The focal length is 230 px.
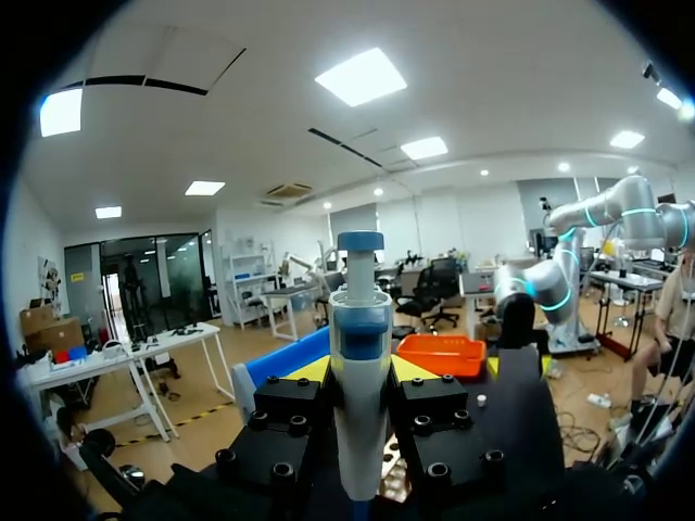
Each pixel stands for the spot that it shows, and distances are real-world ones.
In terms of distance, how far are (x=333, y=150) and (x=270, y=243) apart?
9.898ft

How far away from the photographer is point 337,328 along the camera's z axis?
80 mm

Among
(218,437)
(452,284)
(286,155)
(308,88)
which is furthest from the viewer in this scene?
(452,284)

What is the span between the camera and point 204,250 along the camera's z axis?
497.6cm

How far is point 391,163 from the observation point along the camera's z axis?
3.539m

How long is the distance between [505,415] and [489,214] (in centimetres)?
515.7

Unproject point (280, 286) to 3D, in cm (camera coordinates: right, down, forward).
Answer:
(-181.0, 32.7, 511.3)

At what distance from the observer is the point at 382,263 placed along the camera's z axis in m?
6.010

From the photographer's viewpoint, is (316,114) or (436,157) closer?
(316,114)

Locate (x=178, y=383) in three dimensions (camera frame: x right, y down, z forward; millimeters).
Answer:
(-2096, 1299, 1824)

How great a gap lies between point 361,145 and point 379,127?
50.2 cm

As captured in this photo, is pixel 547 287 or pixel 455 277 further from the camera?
pixel 455 277

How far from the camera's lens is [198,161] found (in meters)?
2.154

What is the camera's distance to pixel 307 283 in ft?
12.843

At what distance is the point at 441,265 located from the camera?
353.0 centimetres

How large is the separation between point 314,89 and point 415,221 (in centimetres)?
431.3

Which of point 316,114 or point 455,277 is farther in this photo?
point 455,277

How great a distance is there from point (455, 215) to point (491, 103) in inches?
133.16

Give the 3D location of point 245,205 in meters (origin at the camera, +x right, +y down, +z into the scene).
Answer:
(-2.485, -1.455, 4.490)

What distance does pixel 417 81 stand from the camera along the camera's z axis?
1474 mm

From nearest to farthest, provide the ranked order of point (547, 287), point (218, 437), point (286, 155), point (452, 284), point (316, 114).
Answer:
point (547, 287)
point (218, 437)
point (316, 114)
point (286, 155)
point (452, 284)

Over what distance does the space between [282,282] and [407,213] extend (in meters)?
3.427

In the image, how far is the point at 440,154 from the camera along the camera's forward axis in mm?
3202
